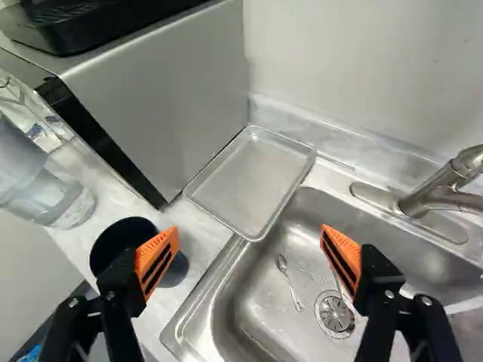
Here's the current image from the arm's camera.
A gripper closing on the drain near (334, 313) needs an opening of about 0.097 meters.
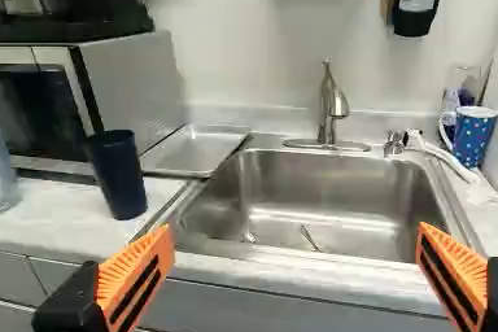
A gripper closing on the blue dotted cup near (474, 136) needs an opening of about 0.078 meters.
